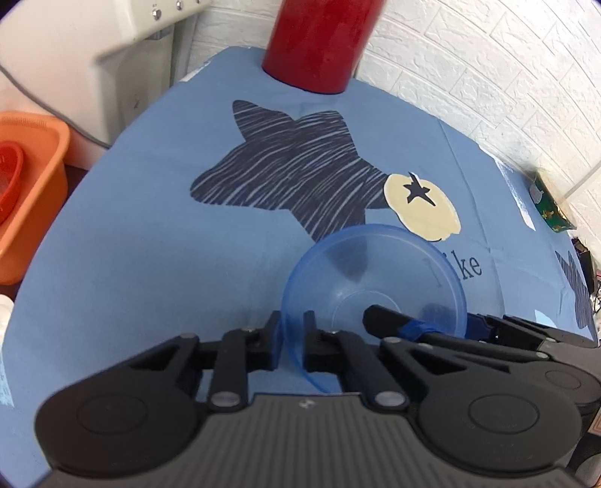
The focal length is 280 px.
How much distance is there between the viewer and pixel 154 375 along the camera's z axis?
0.062 m

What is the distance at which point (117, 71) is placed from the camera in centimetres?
25.8

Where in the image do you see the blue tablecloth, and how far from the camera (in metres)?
(150, 244), 0.168 metres

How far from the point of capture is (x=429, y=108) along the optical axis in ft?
1.501

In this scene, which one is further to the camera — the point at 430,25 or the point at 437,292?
the point at 430,25

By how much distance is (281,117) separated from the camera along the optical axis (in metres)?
0.286

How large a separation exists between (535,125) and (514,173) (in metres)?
0.129

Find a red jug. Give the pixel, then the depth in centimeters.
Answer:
(323, 45), 29.6 centimeters

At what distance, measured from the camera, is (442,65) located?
37.7cm

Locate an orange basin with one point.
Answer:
[34, 188]

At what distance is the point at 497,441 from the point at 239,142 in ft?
0.889

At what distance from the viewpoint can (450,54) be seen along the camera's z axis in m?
0.355

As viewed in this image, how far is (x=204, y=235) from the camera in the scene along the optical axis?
7.31 inches

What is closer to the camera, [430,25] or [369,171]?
[369,171]

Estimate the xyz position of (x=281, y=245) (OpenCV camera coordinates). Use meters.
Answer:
(-0.021, -0.003, 0.202)

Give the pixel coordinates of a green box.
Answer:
(552,207)

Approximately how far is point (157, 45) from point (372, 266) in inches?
18.79

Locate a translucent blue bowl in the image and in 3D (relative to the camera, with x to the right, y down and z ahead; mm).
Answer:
(376, 274), at (43, 17, 183)

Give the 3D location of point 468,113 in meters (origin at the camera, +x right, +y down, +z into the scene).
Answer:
(0.311, -0.270, 0.444)

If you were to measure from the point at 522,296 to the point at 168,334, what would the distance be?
37.7 centimetres

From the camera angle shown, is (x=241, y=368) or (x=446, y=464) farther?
(x=241, y=368)

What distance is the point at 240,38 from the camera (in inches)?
14.83
